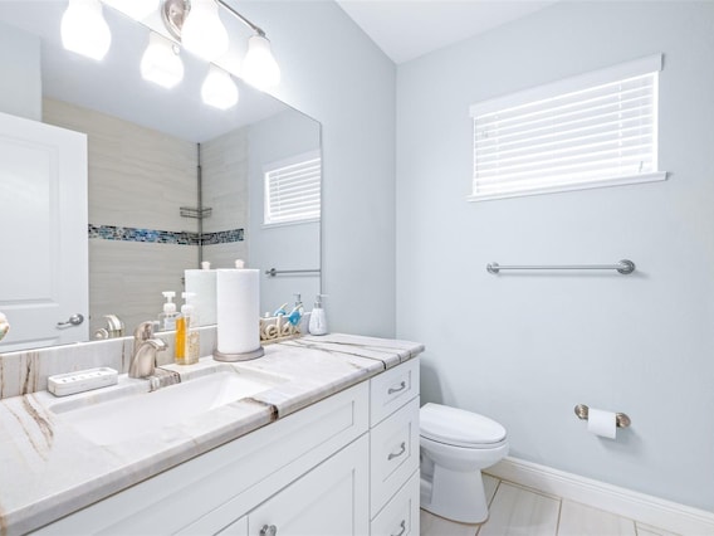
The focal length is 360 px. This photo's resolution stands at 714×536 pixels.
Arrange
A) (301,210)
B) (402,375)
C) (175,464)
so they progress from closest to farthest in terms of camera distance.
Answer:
(175,464) < (402,375) < (301,210)

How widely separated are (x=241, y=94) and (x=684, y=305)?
2.05 metres

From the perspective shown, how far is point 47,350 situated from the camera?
916 millimetres

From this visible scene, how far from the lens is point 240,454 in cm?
73

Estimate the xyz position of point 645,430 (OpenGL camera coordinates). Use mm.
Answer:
(1309, -738, -1611)

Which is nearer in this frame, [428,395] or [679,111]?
[679,111]

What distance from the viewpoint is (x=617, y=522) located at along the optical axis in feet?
5.31

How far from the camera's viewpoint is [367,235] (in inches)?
81.9

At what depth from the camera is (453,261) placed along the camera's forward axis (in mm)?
2134

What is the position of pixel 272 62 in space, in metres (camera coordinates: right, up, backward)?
(-0.33, 0.79, -1.39)

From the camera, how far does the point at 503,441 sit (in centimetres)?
159

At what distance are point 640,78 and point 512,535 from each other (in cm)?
214

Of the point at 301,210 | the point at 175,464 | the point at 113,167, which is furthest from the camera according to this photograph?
the point at 301,210

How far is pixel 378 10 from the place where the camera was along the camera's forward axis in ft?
6.20

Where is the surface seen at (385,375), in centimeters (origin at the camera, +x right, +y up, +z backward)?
(10, -37, -123)

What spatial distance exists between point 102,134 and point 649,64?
217cm

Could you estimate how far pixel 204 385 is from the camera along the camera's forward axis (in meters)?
1.07

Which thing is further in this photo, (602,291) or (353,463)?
(602,291)

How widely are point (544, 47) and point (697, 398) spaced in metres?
1.80

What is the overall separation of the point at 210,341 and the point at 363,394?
22.8 inches

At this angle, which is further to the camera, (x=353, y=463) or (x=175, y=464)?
(x=353, y=463)

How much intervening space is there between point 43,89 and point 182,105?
0.40m

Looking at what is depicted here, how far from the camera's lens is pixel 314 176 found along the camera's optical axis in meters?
1.74
